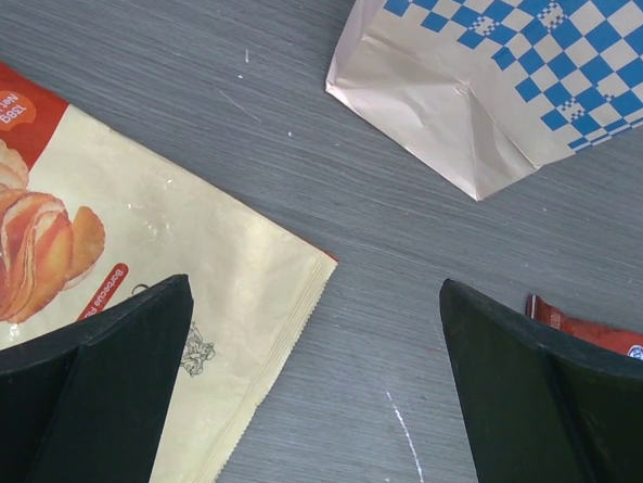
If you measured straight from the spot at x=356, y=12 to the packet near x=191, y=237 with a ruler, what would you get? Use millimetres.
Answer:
about 186 mm
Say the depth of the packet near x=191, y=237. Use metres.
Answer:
about 0.272 m
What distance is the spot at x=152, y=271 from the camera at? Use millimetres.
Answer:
about 263 mm
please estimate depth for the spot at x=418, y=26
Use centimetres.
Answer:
about 23.8 cm
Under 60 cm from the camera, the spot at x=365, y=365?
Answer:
yep
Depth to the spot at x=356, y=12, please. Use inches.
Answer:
about 11.1 in
